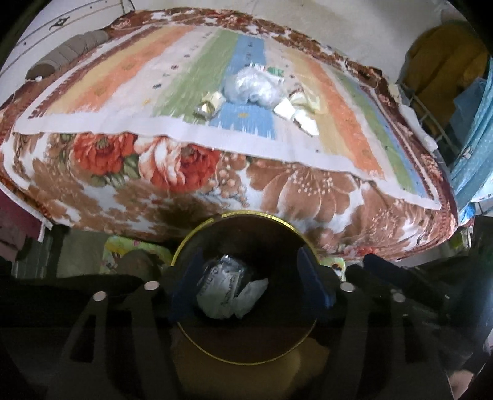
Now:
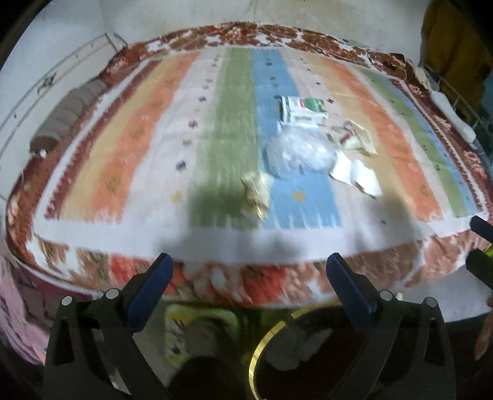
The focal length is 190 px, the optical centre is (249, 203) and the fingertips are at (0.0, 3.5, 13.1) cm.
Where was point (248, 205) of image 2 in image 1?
[200, 104]
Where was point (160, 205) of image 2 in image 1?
[132, 105]
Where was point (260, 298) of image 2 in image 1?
[193, 178]
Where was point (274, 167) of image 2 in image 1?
[227, 92]
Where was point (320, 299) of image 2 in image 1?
[250, 193]
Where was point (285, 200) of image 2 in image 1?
[231, 115]
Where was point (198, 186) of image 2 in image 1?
[166, 97]
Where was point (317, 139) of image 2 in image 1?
[265, 78]
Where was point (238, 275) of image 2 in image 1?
[178, 151]
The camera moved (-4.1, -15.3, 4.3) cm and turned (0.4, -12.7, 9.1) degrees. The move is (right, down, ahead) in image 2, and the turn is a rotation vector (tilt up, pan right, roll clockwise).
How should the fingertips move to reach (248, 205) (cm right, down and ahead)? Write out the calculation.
In image 1: (200, 104)
Lens distortion: too large to triangulate
Depth ≈ 24.2 cm
Right of the camera = (x − centre x) × depth / focal length = (248 − 249) × 24.2 / 190 = -0.1 cm
Down from the camera = (y − centre y) × depth / focal length = (205 − 203) × 24.2 / 190 = 0.3 cm
From the fingertips = (right, down, depth) − fingertips = (-0.1, 0.3, 24.2) − (0.0, 3.5, 13.1) = (-0.1, -3.2, 11.1) cm
Between the fingers? no
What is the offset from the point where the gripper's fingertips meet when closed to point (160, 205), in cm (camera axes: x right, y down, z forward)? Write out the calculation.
In image 1: (132, 105)
Lens distortion: too large to triangulate
Depth ≈ 26.9 cm
Right of the camera ≈ -13.7 cm
Down from the camera ≈ 0.3 cm
From the fingertips = (right, down, depth) − fingertips = (-13.7, 0.3, 26.9) − (0.0, 3.5, 13.1) = (-13.7, -3.2, 13.8) cm
Between the fingers? no
